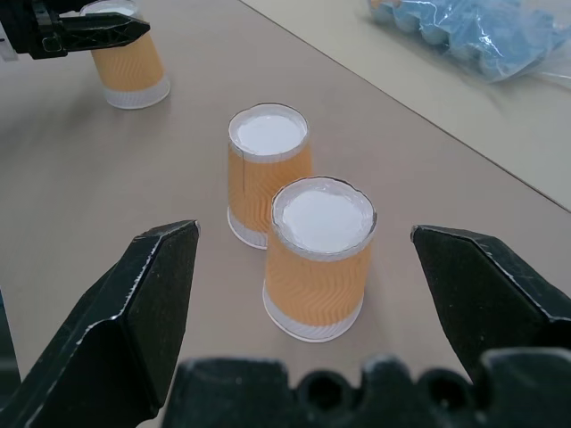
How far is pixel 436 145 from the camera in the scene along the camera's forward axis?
1.107 feet

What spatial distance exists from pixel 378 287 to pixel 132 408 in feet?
0.656

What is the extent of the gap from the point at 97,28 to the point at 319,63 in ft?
0.812

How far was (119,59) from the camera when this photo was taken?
0.330m

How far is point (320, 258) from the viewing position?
168 millimetres

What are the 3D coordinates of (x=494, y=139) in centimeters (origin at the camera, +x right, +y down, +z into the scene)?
(20.7, -7.1, 34.5)

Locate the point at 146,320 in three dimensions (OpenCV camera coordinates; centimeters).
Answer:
(-2.5, 2.0, 6.4)

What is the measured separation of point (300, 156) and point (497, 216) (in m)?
0.178

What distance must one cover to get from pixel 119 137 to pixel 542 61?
458mm

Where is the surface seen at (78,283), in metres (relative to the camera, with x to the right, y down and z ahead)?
(-0.139, 0.049, 0.238)

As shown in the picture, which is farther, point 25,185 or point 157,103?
point 157,103

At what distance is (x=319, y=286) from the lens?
18.2cm

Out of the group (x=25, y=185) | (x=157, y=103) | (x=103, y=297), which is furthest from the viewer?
(x=157, y=103)

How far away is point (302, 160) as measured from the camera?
0.727 feet

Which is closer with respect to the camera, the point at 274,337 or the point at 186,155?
the point at 274,337

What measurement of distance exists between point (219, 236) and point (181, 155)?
101 millimetres

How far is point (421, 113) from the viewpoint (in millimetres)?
370

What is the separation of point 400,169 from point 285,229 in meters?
0.181

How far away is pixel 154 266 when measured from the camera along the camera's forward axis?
6.8 centimetres

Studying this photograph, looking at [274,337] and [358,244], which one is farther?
[274,337]

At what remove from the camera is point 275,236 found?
17.8 cm

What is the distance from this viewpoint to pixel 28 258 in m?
0.249

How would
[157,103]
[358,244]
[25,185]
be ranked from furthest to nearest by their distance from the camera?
1. [157,103]
2. [25,185]
3. [358,244]
